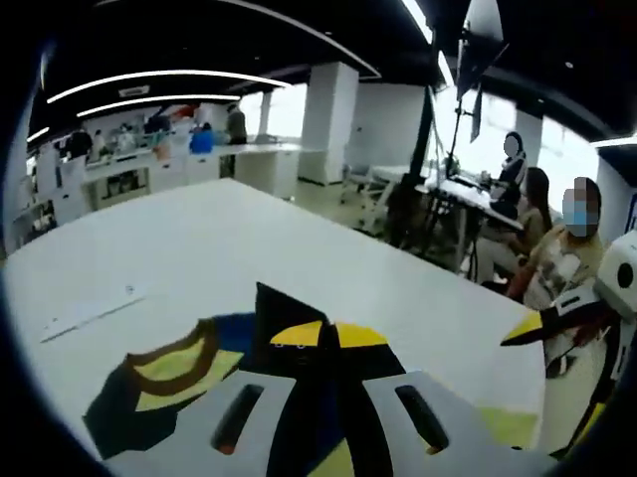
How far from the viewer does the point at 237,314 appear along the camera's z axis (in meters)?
0.235

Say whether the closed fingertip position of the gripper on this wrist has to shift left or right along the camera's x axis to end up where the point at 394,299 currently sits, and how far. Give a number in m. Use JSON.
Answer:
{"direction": "right", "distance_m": 0.106}

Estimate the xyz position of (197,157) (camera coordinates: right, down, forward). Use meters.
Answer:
(-1.301, -0.777, 1.722)

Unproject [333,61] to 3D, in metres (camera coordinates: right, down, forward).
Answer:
(0.118, -3.164, 2.869)

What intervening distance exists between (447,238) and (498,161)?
2.390 meters

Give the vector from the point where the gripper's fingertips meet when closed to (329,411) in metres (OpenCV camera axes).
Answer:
(0.005, 0.108, 0.015)

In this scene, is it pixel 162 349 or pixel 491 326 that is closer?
pixel 162 349

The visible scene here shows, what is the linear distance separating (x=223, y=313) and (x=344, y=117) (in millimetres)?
4020

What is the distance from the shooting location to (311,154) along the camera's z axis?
3.654 meters

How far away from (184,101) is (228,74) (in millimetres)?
1726

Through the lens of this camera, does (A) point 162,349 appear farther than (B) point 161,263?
No

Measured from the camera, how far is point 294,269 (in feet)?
1.131

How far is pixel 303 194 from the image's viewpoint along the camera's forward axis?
335.2cm

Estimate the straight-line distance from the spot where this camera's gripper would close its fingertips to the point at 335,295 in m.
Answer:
0.182

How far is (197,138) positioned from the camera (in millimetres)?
1747

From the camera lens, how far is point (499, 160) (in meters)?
2.657

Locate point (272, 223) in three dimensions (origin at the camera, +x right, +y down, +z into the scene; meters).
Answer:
(-0.132, -0.028, 0.494)

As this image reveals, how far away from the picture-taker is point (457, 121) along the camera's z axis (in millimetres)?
1119

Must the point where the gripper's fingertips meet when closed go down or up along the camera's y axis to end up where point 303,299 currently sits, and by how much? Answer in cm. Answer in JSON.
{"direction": "down", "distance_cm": 4.0}

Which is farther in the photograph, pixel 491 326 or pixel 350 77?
pixel 350 77

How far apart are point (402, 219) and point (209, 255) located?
0.538 meters

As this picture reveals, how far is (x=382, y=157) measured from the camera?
12.964 ft

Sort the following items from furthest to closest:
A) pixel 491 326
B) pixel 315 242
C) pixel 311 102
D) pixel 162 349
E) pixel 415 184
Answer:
pixel 311 102 > pixel 415 184 > pixel 315 242 > pixel 491 326 > pixel 162 349

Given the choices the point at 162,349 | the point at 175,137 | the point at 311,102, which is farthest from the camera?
the point at 311,102

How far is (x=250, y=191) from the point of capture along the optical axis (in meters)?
0.697

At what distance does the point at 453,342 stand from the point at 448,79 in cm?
436.2

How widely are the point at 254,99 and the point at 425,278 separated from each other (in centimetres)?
618.8
